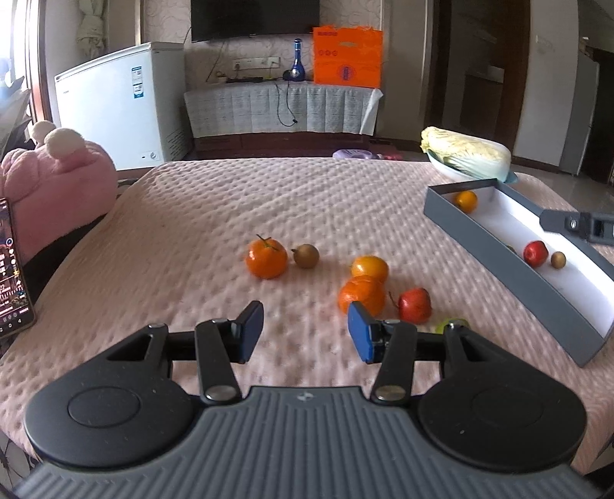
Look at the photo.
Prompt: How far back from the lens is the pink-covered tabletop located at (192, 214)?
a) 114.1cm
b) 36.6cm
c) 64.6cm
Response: b)

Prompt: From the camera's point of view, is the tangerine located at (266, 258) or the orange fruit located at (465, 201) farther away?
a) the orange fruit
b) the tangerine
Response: a)

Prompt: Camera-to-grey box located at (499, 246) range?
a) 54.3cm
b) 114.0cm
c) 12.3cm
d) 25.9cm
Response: d)

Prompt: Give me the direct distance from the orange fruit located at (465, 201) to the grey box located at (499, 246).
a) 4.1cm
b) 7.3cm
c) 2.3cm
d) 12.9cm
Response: d)

